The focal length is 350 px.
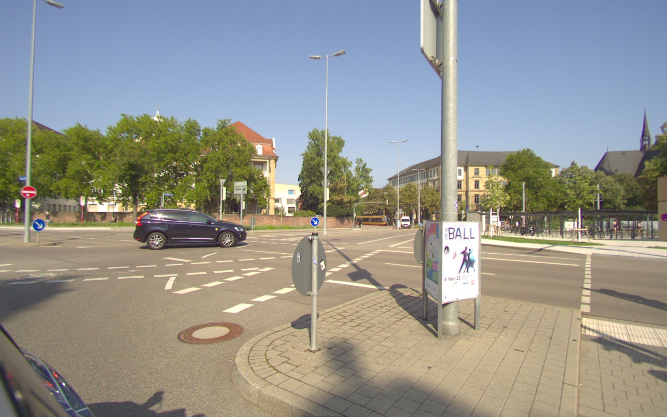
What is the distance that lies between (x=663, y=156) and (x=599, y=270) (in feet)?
263

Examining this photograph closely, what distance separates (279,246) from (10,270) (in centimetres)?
928

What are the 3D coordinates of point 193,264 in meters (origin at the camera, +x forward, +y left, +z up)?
(10.34, 4.02, -1.67)

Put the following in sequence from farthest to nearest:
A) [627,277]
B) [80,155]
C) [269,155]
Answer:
[269,155] > [80,155] > [627,277]

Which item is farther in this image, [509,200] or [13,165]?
[13,165]

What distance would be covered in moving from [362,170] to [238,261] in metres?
69.2

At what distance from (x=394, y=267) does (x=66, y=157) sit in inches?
2591

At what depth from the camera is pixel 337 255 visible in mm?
12447

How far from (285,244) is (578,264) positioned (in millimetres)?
11972

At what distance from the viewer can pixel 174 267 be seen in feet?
32.1

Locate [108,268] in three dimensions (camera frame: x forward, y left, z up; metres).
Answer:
(9.70, 6.16, -1.66)

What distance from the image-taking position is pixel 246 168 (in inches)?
2740

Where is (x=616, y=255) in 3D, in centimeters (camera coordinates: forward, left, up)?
(1427, -1187, -191)

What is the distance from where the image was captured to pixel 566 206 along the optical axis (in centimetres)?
2388

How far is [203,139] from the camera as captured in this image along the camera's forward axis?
61511 mm

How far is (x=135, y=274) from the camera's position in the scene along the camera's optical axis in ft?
28.3

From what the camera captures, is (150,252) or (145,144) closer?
(150,252)

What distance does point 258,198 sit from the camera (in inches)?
2563

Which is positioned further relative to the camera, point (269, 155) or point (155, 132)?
point (269, 155)

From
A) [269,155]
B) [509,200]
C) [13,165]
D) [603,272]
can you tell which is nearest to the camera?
[603,272]

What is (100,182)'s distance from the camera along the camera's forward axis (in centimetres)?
5555

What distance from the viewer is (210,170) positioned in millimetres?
56900

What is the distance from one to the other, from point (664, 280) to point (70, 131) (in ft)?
265
